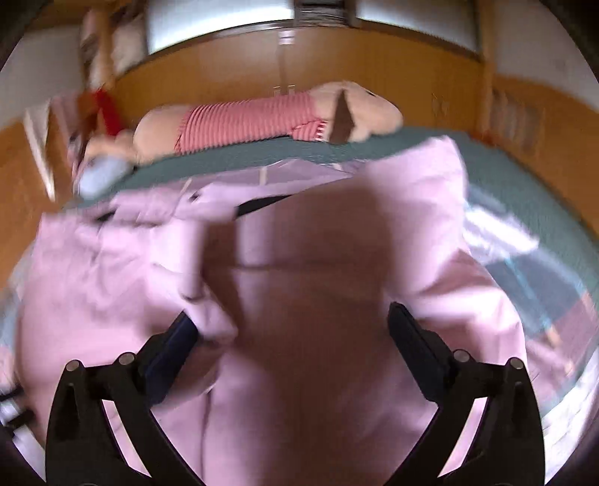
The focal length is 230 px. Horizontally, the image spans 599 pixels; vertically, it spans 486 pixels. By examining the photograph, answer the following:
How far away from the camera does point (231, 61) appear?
744 mm

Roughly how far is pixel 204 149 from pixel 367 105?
0.603m

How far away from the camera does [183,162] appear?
2.230 ft

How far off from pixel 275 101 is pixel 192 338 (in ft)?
2.759

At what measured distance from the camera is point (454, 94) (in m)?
0.794

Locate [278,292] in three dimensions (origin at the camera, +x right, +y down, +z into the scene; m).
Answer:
(-0.010, 0.028, 0.132)

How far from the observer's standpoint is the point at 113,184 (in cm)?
62.0

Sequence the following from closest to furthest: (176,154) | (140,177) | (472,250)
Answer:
1. (472,250)
2. (140,177)
3. (176,154)

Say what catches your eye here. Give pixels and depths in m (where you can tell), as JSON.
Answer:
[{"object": "long plush toy", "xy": [262, 120], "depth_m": 0.710}, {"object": "pink garment", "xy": [318, 299]}]

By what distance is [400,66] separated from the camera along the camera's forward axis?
29.43 inches

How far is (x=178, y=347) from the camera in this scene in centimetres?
8.1

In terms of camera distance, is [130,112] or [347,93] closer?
[347,93]

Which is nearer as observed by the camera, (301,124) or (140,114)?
(301,124)

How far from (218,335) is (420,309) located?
0.106 metres

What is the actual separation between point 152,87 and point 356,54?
97.0cm

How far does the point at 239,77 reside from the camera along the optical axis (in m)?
0.801

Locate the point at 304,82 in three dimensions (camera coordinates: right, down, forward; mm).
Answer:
(37, -712, 827)

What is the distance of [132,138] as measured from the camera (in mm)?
722
